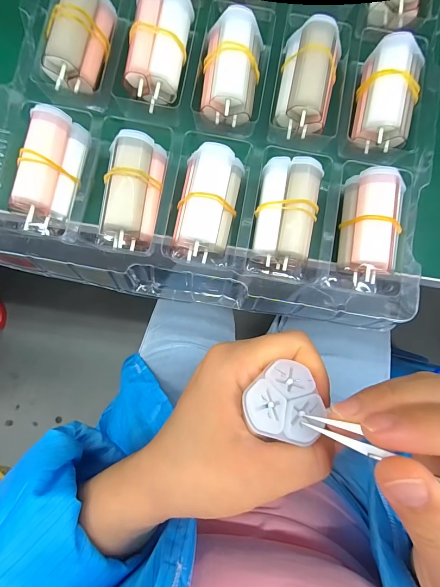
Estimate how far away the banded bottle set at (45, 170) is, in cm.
19.7
